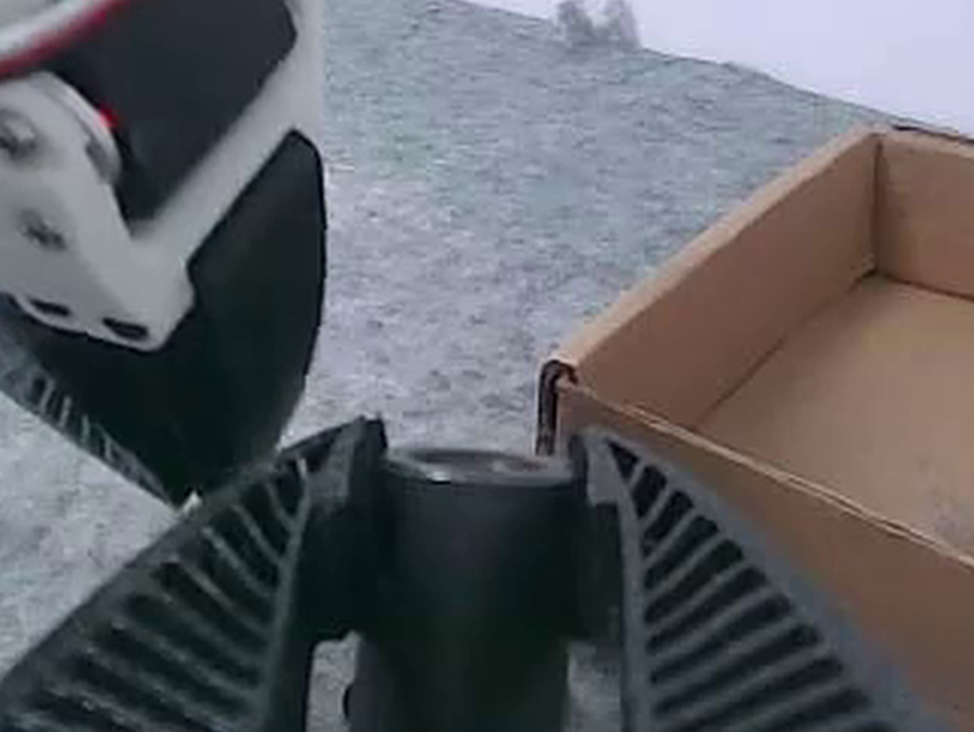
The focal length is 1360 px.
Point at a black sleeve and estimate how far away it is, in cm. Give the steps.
Location: (455, 666)
Edge pixels: (357, 662), (566, 695)
Apparent size = sqrt((566 - 357)**2 + (695 - 662)**2) = 212 px
True size ~ 1.9 cm
Depth = focal length * true size / apparent size = 1360 * 1.9 / 212 = 12.2 cm
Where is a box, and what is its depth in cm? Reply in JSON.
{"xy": [766, 316], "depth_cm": 31.9}
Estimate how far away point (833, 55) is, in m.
0.509
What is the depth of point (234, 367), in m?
0.153
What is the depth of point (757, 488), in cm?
21.9
